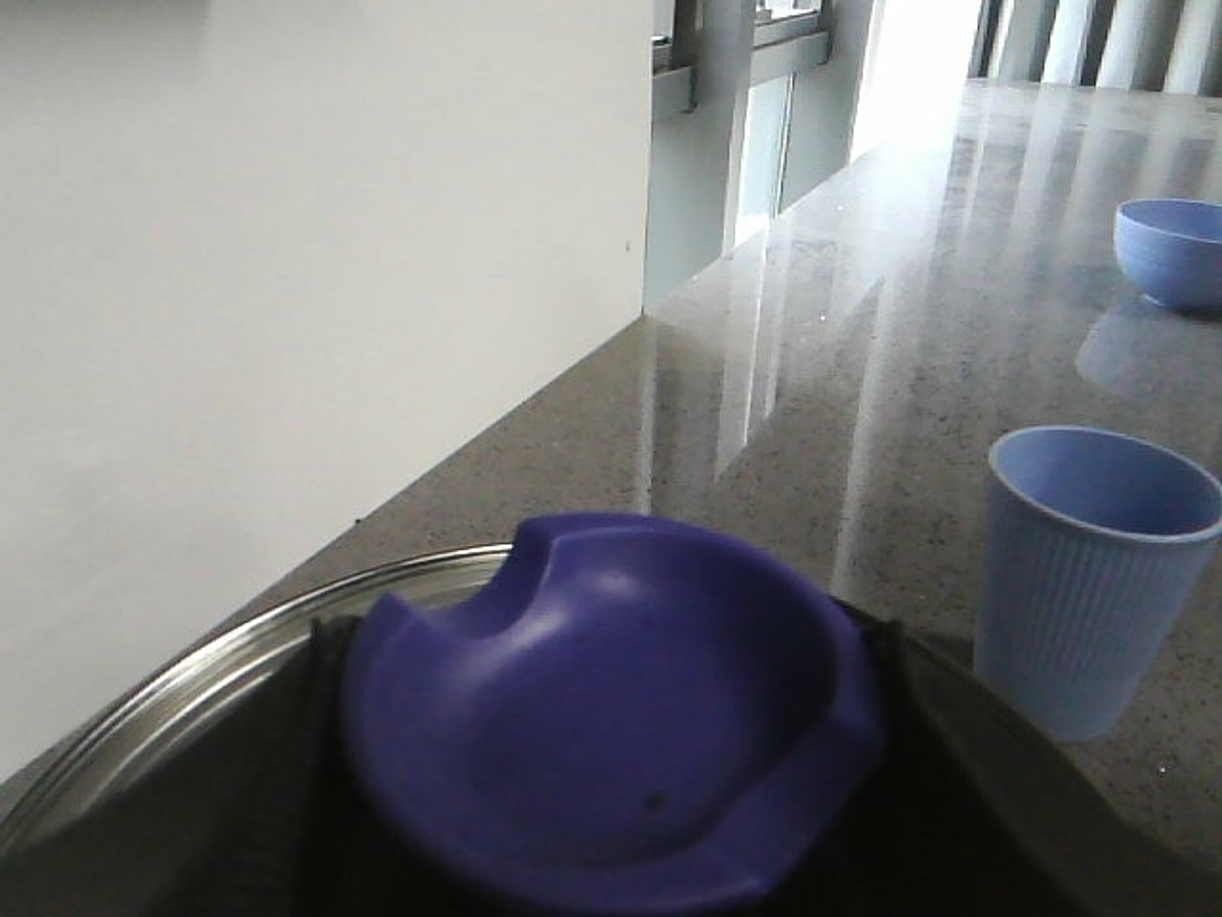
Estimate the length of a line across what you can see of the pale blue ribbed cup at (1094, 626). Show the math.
Actual size ≈ 12.1 cm
Edges: (1086, 738), (1110, 431)
Size in pixels = √((1110 − 1086)² + (738 − 431)²) = 308 px
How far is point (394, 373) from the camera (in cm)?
48.7
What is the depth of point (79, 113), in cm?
30.7
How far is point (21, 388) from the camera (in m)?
0.310
